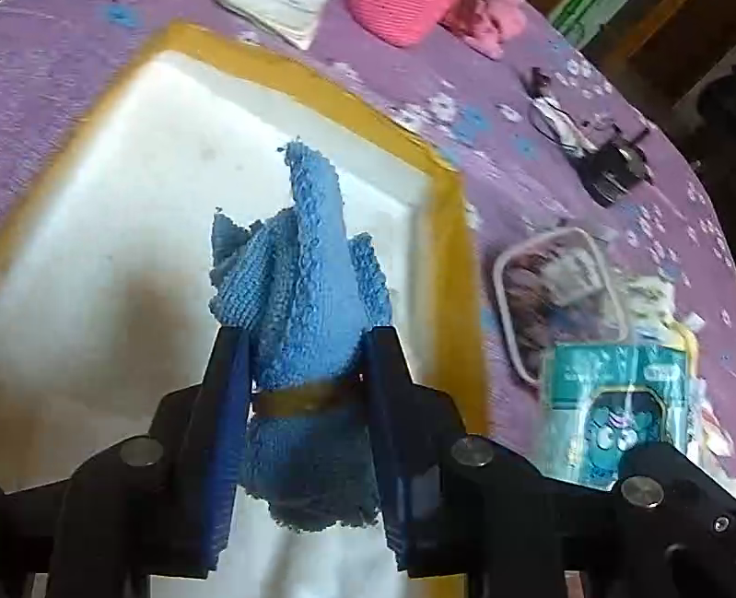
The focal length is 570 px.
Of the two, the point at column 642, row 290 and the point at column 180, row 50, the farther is the point at column 642, row 290.
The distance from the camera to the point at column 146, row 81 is 9.9 inches.
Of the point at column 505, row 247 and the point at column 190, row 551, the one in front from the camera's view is the point at column 190, row 551.
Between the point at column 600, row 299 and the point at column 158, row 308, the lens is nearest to the point at column 158, row 308.
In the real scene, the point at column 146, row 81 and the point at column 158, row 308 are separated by 4.9 inches, point to point.
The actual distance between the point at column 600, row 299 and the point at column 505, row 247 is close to 3.7 inches.
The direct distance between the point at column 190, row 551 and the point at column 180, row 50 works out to 10.3 inches.
